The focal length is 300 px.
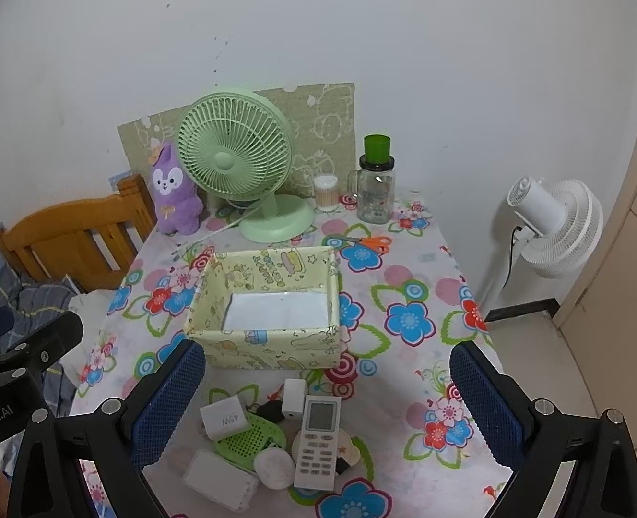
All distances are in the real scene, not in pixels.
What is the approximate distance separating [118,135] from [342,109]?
58.0 cm

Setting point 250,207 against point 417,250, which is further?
point 250,207

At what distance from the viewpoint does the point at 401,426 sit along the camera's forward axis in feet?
1.06

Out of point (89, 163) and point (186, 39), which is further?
point (89, 163)

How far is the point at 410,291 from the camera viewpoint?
491mm

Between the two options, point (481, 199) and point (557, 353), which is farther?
point (557, 353)

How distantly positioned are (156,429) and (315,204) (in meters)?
0.68

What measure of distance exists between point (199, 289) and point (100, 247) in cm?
72.6

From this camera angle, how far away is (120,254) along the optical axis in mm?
816

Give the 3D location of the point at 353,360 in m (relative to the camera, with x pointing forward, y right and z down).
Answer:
(0.404, 0.050, 0.146)

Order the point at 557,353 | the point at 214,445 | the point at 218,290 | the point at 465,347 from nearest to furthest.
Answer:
the point at 465,347
the point at 214,445
the point at 218,290
the point at 557,353

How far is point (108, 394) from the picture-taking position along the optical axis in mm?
366

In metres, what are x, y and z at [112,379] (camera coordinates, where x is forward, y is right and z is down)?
(0.390, -0.359, 0.207)

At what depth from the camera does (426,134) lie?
64.7 centimetres

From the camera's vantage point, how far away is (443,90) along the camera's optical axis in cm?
57.0

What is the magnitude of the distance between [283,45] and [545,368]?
1.55 meters

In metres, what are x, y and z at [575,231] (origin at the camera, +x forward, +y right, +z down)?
(0.513, 0.624, -0.068)

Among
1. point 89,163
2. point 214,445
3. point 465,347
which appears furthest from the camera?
point 89,163

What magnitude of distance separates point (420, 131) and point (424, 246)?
0.971 feet

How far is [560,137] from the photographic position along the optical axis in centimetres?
61.4

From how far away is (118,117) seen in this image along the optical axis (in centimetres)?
56.5

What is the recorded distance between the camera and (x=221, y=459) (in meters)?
0.28

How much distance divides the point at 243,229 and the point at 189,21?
509mm
